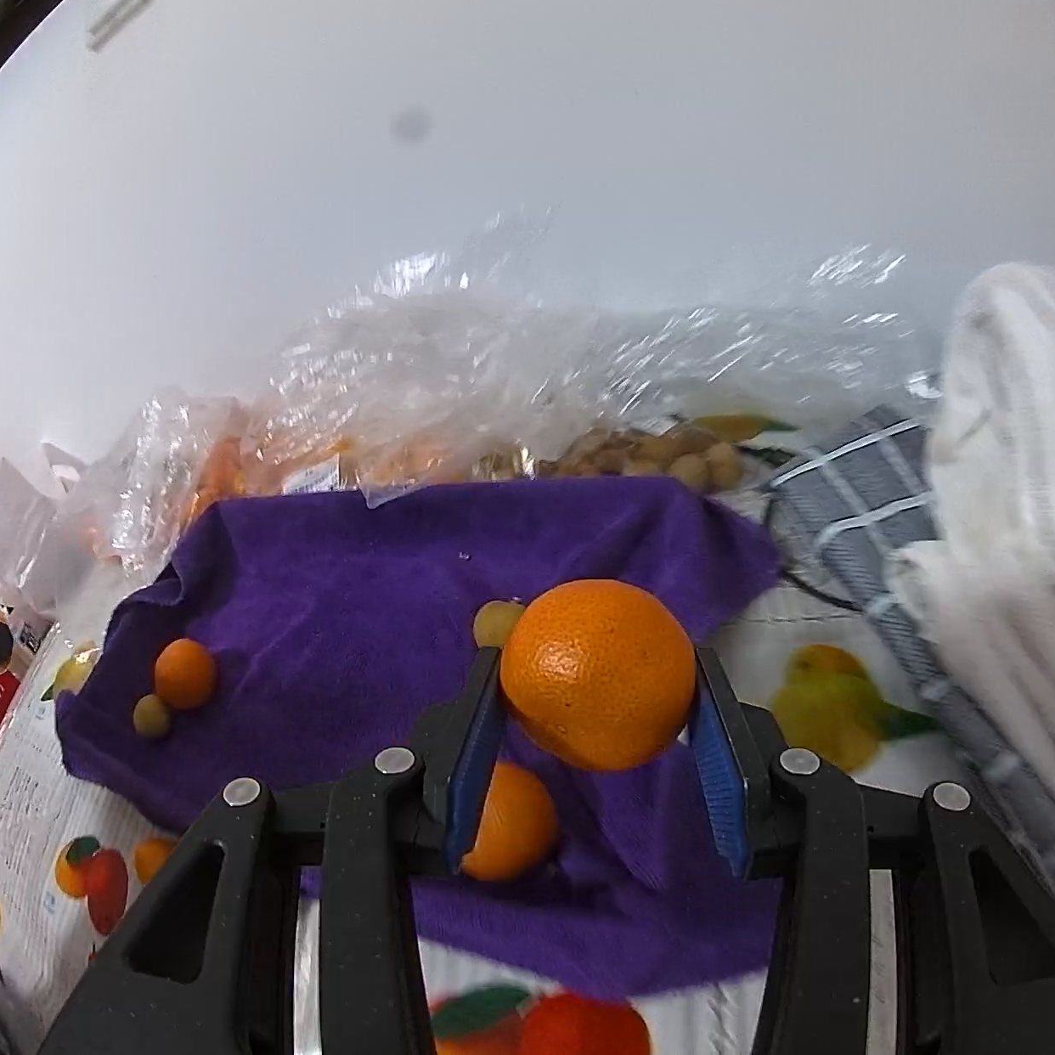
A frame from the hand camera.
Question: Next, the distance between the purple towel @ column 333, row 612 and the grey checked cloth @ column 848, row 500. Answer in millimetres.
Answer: 270 millimetres.

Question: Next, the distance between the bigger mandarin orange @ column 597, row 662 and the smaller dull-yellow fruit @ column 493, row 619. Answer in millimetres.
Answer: 128 millimetres.

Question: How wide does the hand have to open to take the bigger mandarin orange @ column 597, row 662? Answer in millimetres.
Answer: 39 millimetres.

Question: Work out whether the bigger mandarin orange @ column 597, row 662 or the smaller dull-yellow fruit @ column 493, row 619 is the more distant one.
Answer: The smaller dull-yellow fruit.

